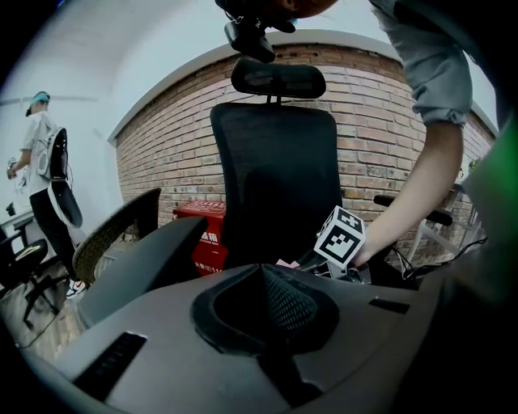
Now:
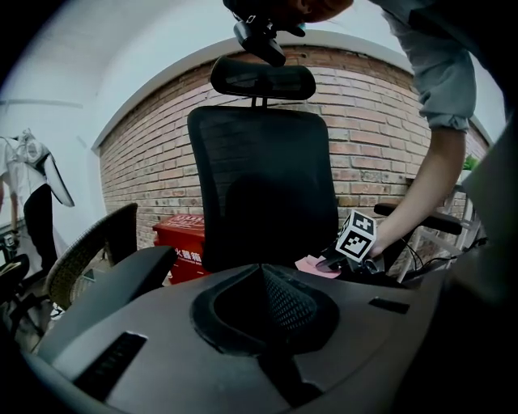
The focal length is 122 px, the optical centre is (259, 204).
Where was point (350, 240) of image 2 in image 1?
moved
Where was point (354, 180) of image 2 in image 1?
[360, 174]
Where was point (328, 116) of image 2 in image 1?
[337, 113]
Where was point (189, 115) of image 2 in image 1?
[211, 110]
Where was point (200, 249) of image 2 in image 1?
[217, 230]
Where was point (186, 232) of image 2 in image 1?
[205, 214]
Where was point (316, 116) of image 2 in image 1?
[327, 113]
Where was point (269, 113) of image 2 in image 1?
[283, 110]
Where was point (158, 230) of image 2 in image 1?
[178, 213]
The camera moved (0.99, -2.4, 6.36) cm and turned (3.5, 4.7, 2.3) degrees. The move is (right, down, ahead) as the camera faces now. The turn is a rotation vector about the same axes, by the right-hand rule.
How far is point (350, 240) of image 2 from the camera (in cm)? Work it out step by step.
Same point in image 1: it moved, so can't triangulate
Depth by eye ~ 20.9 cm
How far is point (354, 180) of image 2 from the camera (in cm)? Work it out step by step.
Same point in image 1: (360, 174)
Lens distortion: too large to triangulate
Depth by eye ~ 48.5 cm
